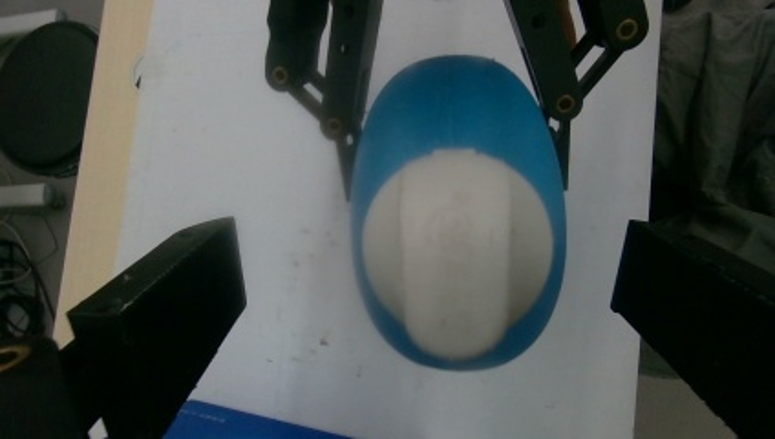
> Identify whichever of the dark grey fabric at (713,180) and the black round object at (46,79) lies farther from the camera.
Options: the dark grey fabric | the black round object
the black round object
